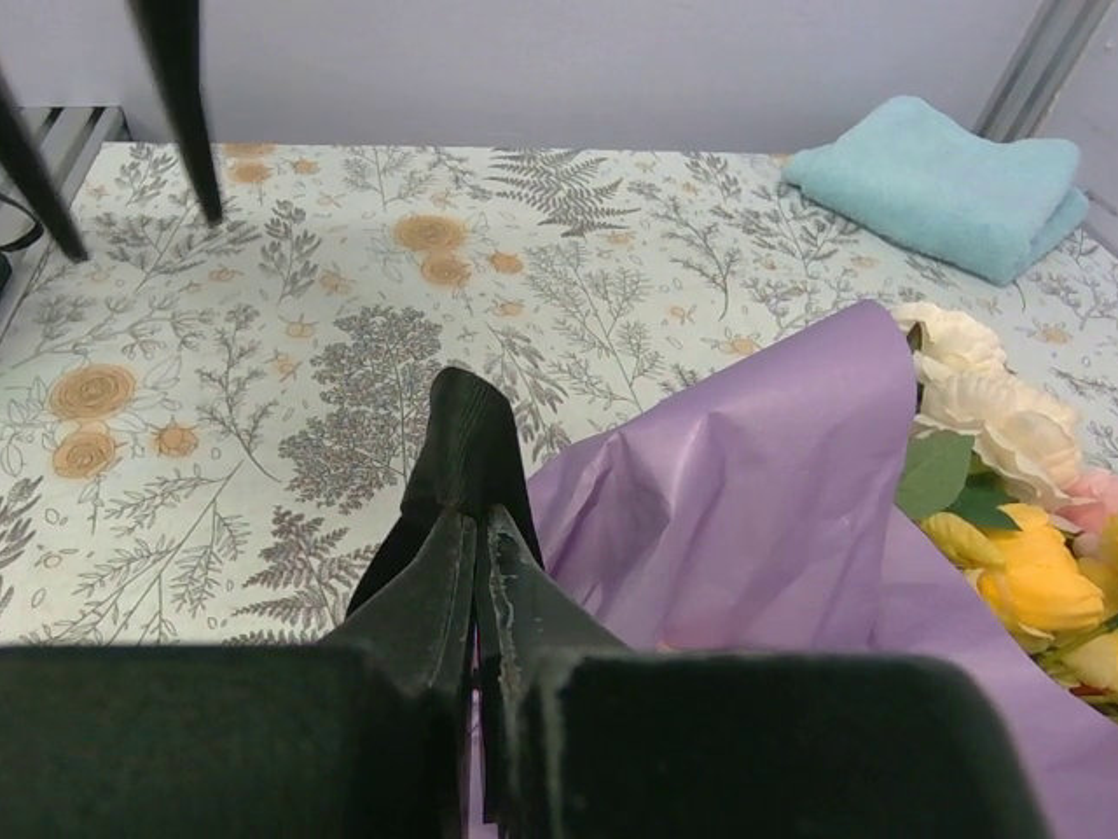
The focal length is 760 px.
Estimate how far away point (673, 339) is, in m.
0.420
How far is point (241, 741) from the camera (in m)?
0.031
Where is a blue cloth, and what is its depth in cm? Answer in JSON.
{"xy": [965, 196], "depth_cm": 49.1}
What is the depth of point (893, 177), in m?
0.508
